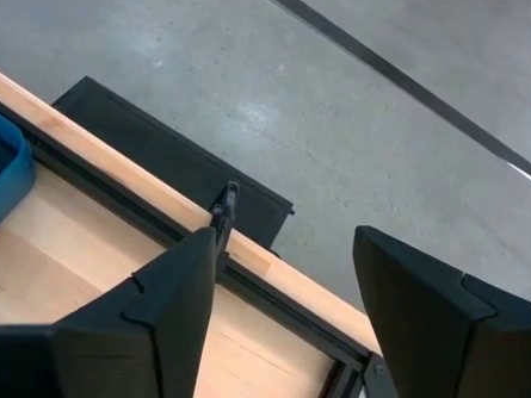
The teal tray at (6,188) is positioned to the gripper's left.
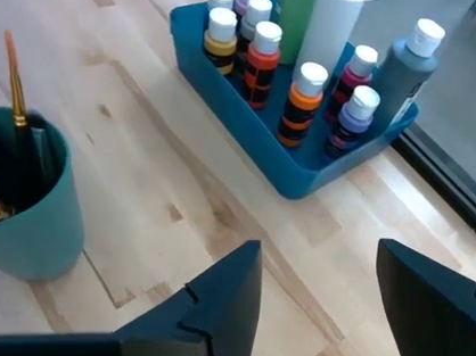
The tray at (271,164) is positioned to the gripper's left.
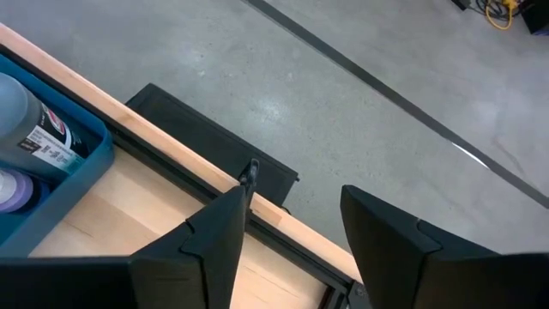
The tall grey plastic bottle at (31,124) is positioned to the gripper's left.
